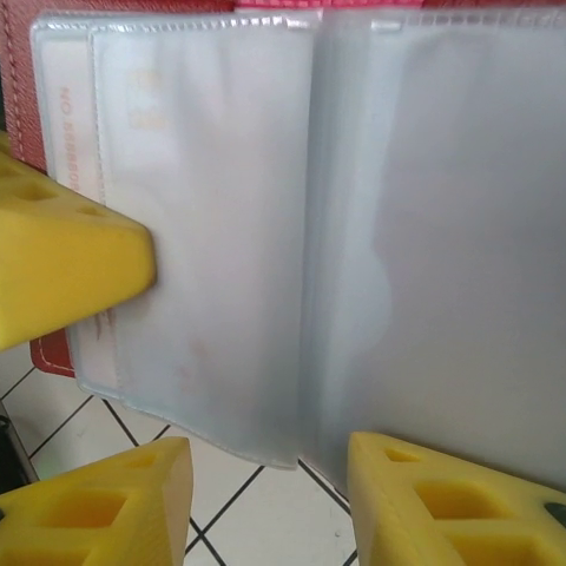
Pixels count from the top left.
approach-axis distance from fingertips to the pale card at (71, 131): 4.0 cm.
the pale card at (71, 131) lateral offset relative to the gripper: 4.4 cm left.
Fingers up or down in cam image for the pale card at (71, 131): Up.
